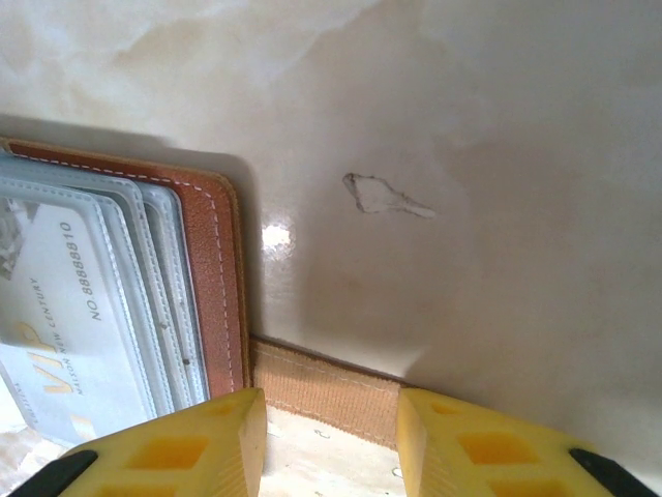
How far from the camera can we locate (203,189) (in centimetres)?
7.9

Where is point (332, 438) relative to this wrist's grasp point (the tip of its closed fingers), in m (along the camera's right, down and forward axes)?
(0.000, 0.014, 0.015)

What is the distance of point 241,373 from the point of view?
0.325ft

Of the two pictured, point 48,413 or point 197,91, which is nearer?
point 197,91

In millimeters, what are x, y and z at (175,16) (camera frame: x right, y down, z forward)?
(-27, -41, 69)

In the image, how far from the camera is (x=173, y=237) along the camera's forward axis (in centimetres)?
8.2

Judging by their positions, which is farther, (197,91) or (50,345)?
(50,345)

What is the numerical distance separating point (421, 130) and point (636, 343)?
0.171ft

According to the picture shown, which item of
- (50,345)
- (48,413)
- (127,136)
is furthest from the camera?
(48,413)

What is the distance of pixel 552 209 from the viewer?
64mm

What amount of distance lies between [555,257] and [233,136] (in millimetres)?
61

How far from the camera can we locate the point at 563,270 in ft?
0.222

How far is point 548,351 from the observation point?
0.248ft

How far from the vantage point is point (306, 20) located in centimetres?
6.3

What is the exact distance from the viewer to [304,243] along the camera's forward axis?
0.083 m

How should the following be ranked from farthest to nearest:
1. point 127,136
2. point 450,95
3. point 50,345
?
point 50,345 → point 127,136 → point 450,95

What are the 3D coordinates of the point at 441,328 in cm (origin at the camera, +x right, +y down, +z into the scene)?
(2.2, 1.5, 8.1)

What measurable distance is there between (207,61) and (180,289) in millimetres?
46

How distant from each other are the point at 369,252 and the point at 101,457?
0.056m

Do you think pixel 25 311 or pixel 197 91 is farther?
pixel 25 311

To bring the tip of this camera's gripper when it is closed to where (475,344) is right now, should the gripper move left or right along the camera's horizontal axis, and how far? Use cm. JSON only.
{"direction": "right", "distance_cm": 2.8}

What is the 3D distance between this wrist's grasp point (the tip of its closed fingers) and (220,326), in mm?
32

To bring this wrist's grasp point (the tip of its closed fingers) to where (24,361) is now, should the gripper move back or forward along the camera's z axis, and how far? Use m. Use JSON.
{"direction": "forward", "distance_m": 0.021}

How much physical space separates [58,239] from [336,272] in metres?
0.060

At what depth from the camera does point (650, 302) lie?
66mm

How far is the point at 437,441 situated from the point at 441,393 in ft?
0.076

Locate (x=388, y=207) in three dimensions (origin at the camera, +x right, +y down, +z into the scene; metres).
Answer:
(0.010, -0.008, 0.073)
